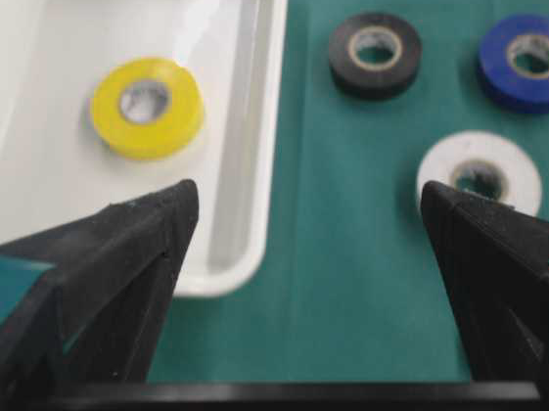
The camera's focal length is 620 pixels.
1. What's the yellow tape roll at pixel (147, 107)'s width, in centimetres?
around 7.3 centimetres
